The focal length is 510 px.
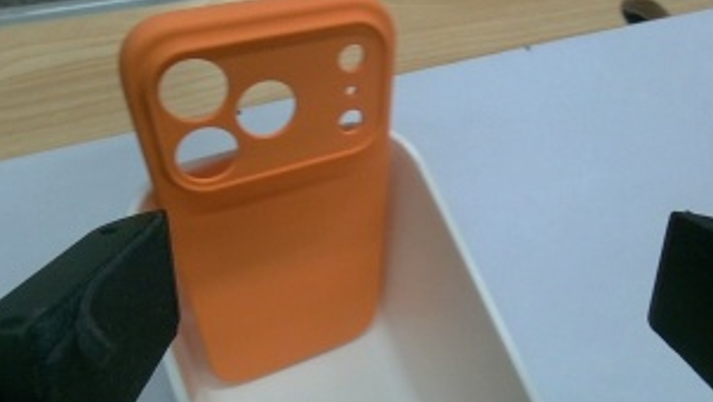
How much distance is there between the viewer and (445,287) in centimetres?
18.1

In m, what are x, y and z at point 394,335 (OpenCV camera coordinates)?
(0.018, 0.062, 0.235)

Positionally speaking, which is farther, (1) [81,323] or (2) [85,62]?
(2) [85,62]

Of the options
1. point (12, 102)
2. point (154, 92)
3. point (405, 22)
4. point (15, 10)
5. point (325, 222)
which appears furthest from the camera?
point (15, 10)

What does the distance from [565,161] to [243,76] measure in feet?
0.81

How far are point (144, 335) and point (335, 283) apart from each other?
0.419 feet

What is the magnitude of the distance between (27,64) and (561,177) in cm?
31.4

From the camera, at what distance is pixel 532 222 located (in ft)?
0.96

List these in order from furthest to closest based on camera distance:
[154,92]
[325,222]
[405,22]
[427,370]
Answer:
[405,22], [427,370], [325,222], [154,92]

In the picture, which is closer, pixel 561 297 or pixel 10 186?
pixel 10 186

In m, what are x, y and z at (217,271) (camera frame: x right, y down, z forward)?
(-0.046, 0.024, 0.171)

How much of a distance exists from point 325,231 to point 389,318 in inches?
2.83

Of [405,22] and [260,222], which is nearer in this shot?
[260,222]

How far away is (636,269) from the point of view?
29.3cm

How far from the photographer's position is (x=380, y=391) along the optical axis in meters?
0.23

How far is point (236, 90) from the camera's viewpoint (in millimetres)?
132

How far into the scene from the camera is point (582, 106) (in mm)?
340

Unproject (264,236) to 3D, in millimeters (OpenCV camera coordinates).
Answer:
(-30, 12, 170)

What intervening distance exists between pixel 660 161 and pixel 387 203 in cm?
23.7

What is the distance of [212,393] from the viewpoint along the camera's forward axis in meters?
0.22

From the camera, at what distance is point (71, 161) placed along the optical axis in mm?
253

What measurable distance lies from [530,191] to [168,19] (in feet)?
0.78

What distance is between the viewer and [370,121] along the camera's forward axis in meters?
0.16
